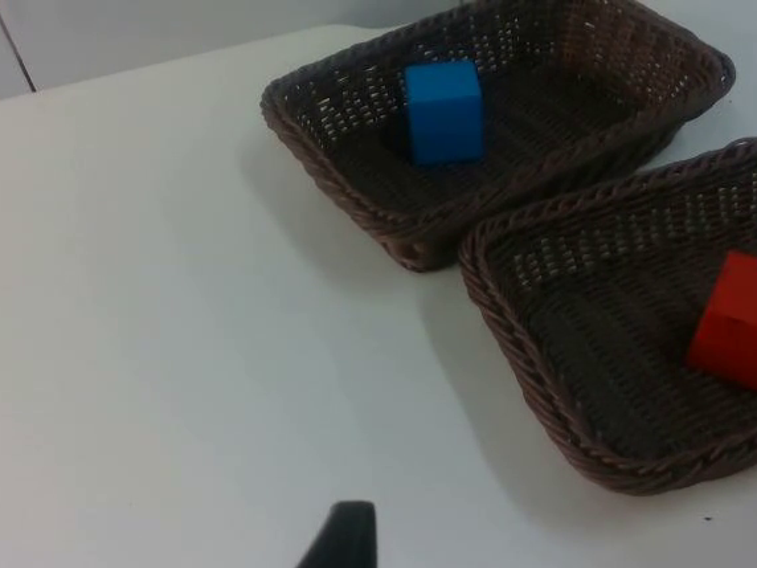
**From this vantage point, how far off is the red cube at (753,331)? Answer in a sentence.**
Its depth is about 419 mm.

**What's the blue cube at (444,92)'s width? Answer in a sentence.**
It's about 50 mm across.

**what depth is the blue cube at (444,92) at
Answer in a sentence.**
I'd estimate 549 mm.

